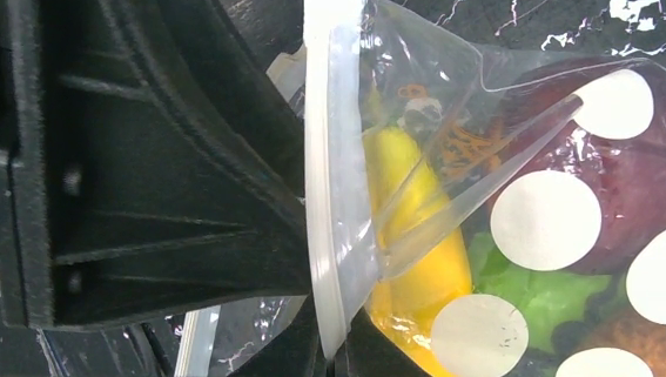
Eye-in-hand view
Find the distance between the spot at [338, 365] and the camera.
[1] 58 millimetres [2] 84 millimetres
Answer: [2]
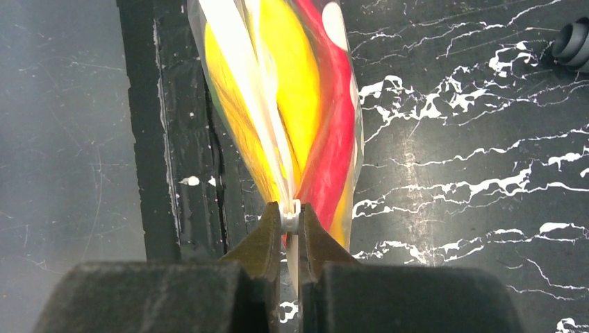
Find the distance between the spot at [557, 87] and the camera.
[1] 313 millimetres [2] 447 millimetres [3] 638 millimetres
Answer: [1]
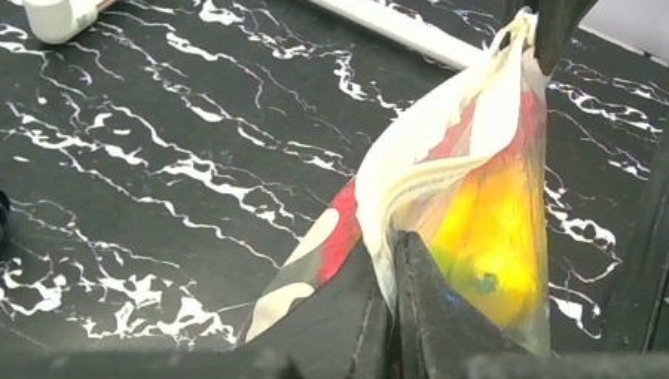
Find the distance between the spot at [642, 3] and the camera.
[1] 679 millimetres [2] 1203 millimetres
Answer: [1]
